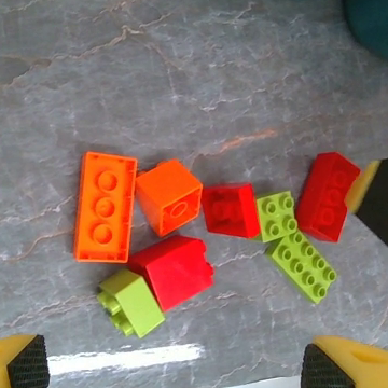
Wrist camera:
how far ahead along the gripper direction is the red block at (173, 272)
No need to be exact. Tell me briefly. About 14 centimeters, forward only.
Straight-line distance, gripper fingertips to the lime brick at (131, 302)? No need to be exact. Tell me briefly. About 15 centimeters.
